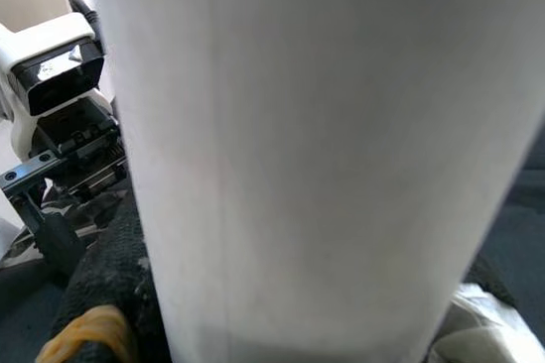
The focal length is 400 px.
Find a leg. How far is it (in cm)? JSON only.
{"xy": [328, 130], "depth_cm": 4.5}
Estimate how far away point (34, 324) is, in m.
0.196
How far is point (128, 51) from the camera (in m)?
0.050
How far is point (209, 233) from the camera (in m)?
0.056
